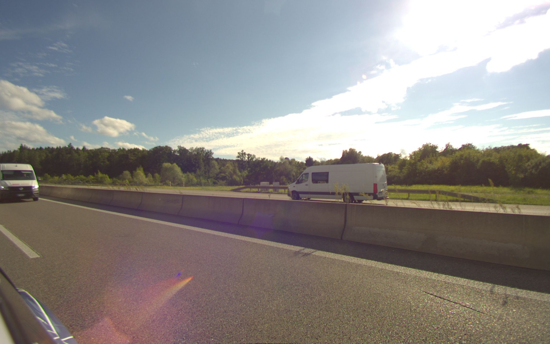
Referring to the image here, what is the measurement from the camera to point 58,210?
44.3 feet

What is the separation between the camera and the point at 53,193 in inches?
965

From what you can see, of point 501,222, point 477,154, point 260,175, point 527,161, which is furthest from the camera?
point 260,175

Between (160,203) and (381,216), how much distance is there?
949 cm

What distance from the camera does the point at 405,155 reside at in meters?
59.8

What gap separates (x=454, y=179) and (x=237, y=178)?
1841 inches

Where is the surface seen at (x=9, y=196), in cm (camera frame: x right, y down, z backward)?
(-1749, 163, -1913)

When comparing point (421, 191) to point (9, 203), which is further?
point (9, 203)

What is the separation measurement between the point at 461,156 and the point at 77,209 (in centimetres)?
4850

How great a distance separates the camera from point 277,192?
30.5 metres

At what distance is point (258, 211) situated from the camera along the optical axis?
8463mm

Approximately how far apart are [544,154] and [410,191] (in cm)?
2953

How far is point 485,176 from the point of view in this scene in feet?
131

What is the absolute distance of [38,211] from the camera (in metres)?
13.3

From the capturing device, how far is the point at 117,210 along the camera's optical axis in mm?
13059

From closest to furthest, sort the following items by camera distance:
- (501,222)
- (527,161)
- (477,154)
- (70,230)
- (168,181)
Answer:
(501,222)
(70,230)
(527,161)
(477,154)
(168,181)

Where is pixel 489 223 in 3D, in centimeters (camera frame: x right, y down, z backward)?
(372, 87, -487)

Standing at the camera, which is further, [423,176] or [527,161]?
[527,161]

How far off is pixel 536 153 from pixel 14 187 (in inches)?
2211

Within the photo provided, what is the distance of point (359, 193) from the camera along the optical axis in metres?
18.0

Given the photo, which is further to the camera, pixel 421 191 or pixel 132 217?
pixel 421 191

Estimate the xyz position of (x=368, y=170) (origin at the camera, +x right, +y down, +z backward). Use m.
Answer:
(6.07, -0.02, -17.78)

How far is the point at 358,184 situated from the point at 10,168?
24363mm
